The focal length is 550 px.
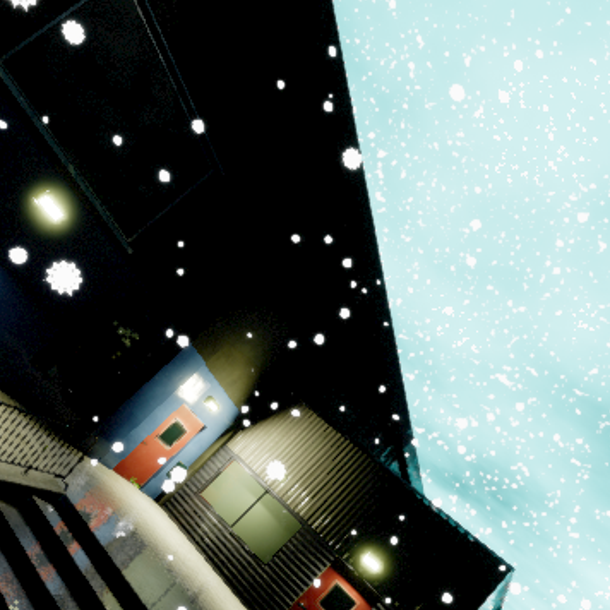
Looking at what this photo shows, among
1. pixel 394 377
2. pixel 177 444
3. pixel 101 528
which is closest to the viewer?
pixel 101 528

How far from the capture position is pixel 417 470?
2759 cm

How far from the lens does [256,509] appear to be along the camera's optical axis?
47.1 feet

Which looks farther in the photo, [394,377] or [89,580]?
[394,377]

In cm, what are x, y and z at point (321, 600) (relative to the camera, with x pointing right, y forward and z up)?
(40, 1243, -726)

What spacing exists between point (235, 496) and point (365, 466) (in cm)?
378

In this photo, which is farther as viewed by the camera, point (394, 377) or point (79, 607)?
point (394, 377)

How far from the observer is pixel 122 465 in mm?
13625

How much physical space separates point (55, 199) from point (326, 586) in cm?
1031

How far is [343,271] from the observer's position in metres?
16.3

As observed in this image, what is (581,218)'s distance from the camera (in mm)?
7484

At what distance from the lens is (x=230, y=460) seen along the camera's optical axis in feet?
50.7

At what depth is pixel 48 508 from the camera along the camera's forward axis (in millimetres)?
7889

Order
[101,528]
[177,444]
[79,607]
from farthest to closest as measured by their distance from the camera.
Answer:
[177,444]
[101,528]
[79,607]

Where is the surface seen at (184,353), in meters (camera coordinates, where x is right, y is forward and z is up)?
(-2.87, 12.99, -1.23)

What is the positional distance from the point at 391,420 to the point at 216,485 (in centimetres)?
1010

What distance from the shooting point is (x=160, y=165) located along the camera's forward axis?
36.9 feet

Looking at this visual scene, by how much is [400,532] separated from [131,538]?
6.83m

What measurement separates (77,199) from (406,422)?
17.2 metres

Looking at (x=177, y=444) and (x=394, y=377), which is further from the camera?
(x=394, y=377)

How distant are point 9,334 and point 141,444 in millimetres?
4788

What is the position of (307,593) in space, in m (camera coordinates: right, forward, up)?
(0.07, 12.60, -7.17)

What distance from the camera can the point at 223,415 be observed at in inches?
608
